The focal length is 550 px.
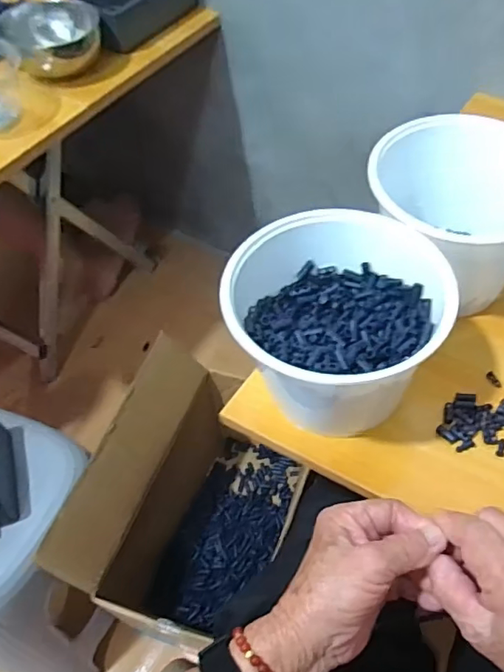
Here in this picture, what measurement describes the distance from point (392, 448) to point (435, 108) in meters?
0.55

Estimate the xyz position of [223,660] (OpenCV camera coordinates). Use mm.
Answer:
(-15, 197, 303)

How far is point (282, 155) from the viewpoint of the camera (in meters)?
1.05

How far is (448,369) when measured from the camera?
0.48 m

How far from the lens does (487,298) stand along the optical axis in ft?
1.71

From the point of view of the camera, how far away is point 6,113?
813 mm

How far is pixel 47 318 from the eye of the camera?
1.13 meters

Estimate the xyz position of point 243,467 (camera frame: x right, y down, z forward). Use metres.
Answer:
(-0.004, 0.256, 0.991)

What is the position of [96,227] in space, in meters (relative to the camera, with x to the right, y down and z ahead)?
(-0.271, -0.173, 1.153)

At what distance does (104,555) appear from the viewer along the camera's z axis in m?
0.70

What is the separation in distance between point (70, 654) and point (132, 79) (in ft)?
2.62

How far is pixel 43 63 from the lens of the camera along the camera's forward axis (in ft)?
2.81

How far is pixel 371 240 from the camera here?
47.6 cm

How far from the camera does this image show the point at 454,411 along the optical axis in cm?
45.7
